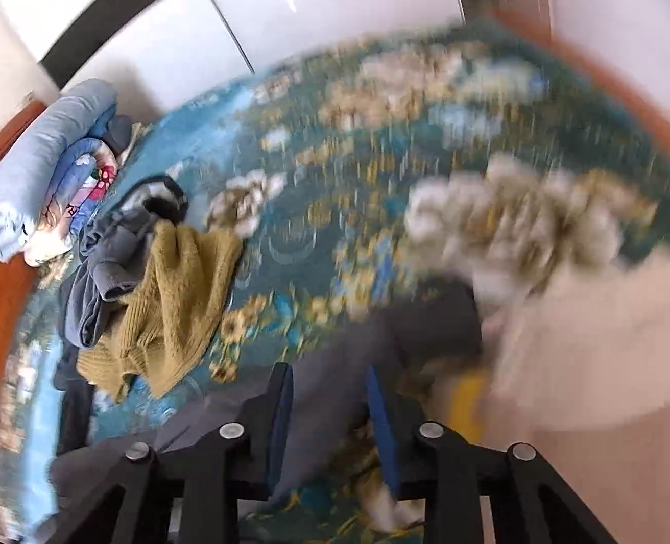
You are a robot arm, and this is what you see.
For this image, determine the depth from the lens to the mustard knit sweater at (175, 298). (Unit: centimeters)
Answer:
Approximately 34 cm.
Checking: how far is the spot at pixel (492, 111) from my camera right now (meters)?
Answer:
The spot at pixel (492, 111) sits about 0.44 m away.
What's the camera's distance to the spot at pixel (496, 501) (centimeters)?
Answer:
The camera is 6 cm from the spot at pixel (496, 501).
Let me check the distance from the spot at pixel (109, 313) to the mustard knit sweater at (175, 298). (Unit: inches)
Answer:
My estimate is 5 in.
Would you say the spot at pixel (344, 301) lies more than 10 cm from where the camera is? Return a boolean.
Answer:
True
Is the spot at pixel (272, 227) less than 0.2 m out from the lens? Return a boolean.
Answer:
False
